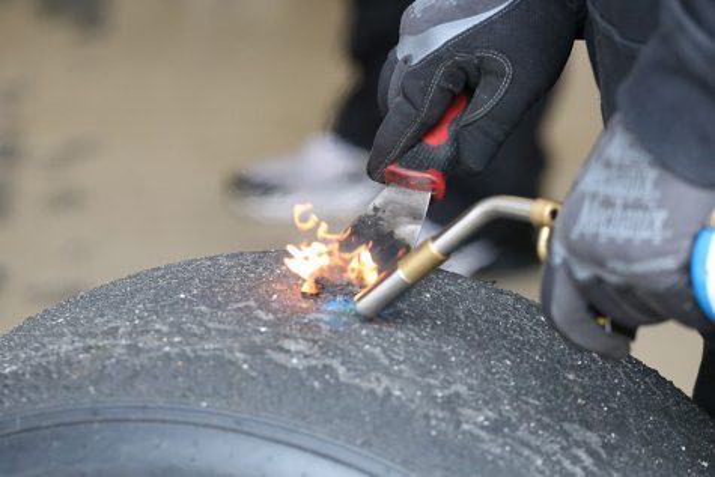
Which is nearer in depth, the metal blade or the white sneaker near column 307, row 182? metal blade
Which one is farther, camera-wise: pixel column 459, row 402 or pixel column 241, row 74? pixel column 241, row 74
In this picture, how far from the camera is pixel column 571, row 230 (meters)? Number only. 1.23
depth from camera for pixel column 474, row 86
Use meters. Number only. 1.54
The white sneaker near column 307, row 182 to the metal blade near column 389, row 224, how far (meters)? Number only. 1.23
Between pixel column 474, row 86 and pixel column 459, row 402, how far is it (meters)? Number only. 0.34
